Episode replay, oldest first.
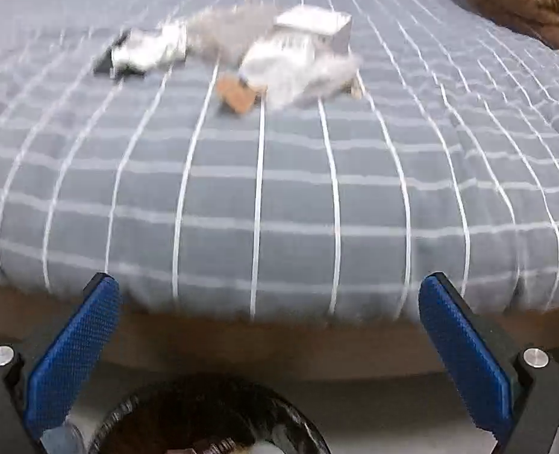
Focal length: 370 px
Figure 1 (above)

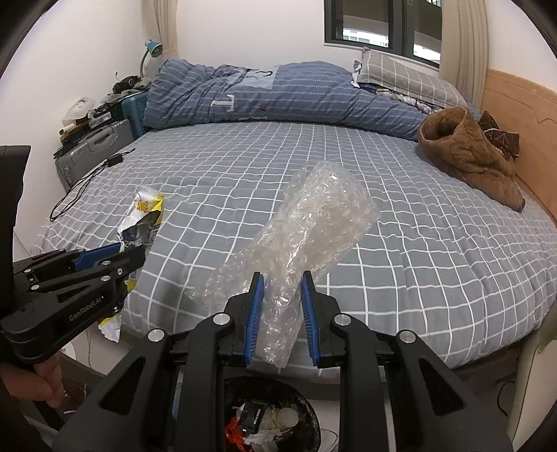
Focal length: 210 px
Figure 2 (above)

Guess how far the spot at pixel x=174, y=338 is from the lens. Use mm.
67 mm

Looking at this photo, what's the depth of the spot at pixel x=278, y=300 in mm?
117 mm

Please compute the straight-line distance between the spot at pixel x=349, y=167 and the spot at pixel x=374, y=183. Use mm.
107 mm

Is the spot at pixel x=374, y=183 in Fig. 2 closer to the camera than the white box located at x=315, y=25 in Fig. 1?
no

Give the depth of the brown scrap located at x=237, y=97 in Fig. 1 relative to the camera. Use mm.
282 mm

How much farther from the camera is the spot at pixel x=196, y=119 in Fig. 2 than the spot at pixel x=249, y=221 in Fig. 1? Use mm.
710 mm

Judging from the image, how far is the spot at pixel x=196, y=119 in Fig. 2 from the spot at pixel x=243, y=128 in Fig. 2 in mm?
315 mm

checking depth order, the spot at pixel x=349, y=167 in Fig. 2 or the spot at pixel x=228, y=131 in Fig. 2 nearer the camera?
the spot at pixel x=349, y=167 in Fig. 2

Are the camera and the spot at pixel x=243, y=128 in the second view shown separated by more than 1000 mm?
no

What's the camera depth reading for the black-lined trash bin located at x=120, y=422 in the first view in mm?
362 mm

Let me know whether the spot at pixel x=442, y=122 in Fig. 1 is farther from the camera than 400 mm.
no

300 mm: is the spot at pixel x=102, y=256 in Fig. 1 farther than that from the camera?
no

